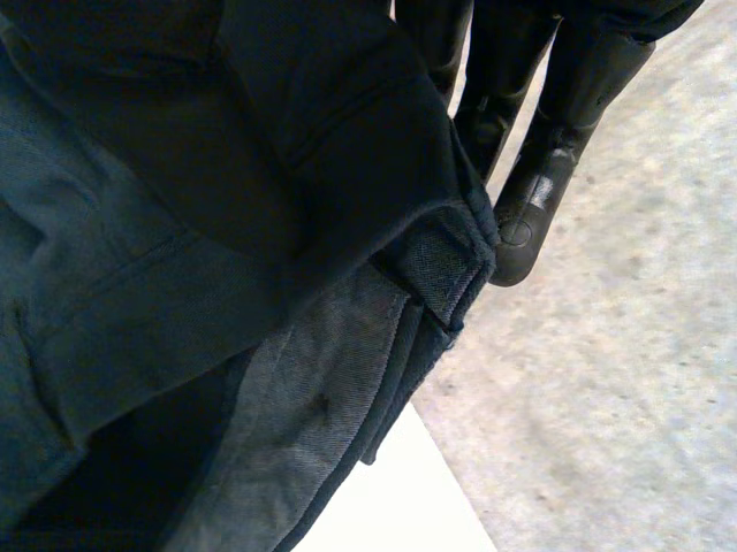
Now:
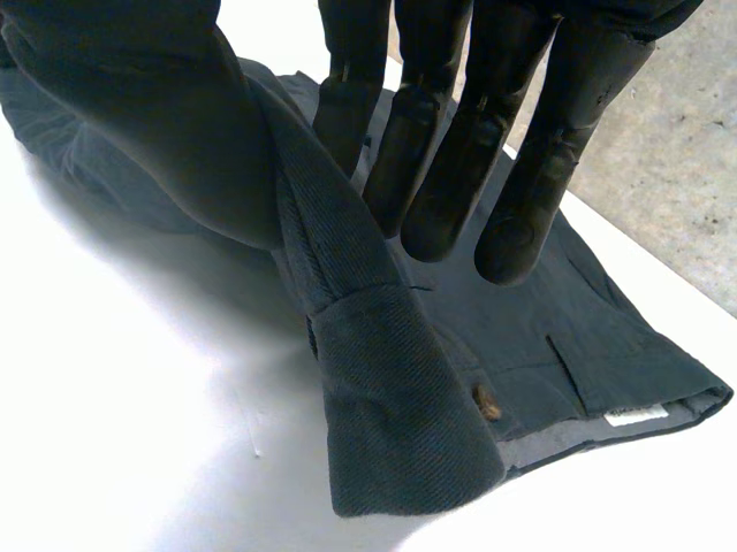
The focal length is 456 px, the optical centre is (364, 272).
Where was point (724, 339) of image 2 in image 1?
[423, 482]
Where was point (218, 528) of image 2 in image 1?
out of view
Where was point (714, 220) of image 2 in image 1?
[450, 385]
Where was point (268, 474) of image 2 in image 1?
out of view
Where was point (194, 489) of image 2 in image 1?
out of view
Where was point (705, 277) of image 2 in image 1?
[435, 426]
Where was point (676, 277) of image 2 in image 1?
[416, 421]
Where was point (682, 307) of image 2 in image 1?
[403, 449]
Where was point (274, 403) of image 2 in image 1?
out of view
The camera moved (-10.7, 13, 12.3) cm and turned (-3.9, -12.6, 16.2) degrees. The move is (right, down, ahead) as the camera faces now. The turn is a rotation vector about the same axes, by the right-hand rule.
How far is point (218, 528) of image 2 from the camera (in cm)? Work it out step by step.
Match in image 1: out of view, so can't triangulate
Estimated depth: about 19.0 cm
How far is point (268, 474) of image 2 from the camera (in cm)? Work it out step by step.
Match in image 1: out of view, so can't triangulate
Estimated depth: about 21.1 cm
